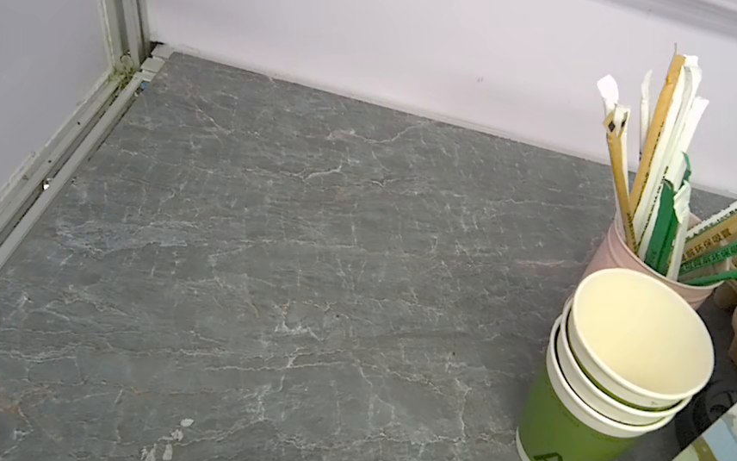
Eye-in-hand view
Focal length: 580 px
From the lens, the point at (190,307) is about 18.5 inches away.
From the lens, the point at (182,451) is about 15.5 inches away.
From the lens, the point at (535,365) is about 18.6 inches away.
From the lens, the point at (338,21) is about 26.7 inches away.
From the lens, the point at (449,81) is about 27.5 inches away.
From the lens, the point at (64,17) is about 24.3 inches away.
The distance from the point at (190,307) to the point at (64,17) is 12.8 inches.
